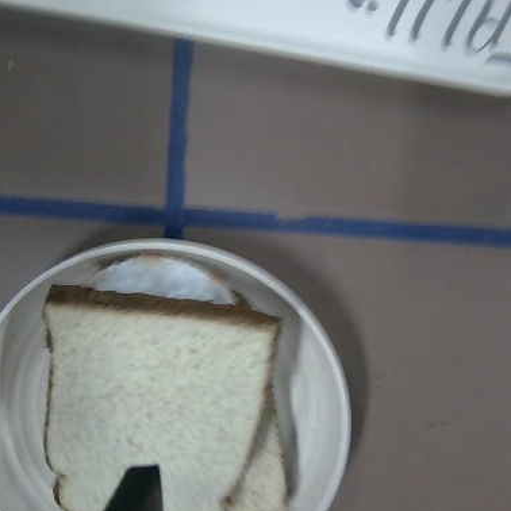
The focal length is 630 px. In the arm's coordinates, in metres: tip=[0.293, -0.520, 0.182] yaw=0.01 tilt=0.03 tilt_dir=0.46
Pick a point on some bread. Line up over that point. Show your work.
Bread: at (160, 379)
Where the gripper would land: (319, 329)
Offset right in the picture ≈ -0.078 m
Offset up in the picture ≈ -0.017 m
Picture right, in the arm's axes = (cos(yaw), sin(yaw)) = (cos(0.01), sin(0.01)) = (1.000, 0.010)
Picture up, in the arm's axes = (-sin(yaw), cos(yaw)) = (-0.010, 1.000)
Move = offset right × picture right + offset up × picture up = -0.078 × (1.000, 0.010) + (-0.017) × (-0.010, 1.000) = (-0.078, -0.018) m
Goal = tip + move = (0.293, -0.520) + (-0.078, -0.018) = (0.215, -0.538) m
Distance to move = √((-0.078)² + (-0.018)²) = 0.080 m
Lined up to begin with (within 0.02 m)? 0.080 ≥ 0.02, so no
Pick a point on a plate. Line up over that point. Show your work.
Plate: at (7, 390)
Where the gripper would land: (319, 329)
Offset right in the picture ≈ -0.168 m
Offset up in the picture ≈ -0.032 m
Picture right, in the arm's axes = (cos(yaw), sin(yaw)) = (cos(0.01), sin(0.01)) = (1.000, 0.010)
Picture up, in the arm's axes = (-sin(yaw), cos(yaw)) = (-0.010, 1.000)
Move = offset right × picture right + offset up × picture up = -0.168 × (1.000, 0.010) + (-0.032) × (-0.010, 1.000) = (-0.168, -0.034) m
Goal = tip + move = (0.293, -0.520) + (-0.168, -0.034) = (0.125, -0.554) m
Distance to move = √((-0.168)² + (-0.034)²) = 0.171 m
Lined up to begin with (within 0.02 m)? 0.171 ≥ 0.02, so no
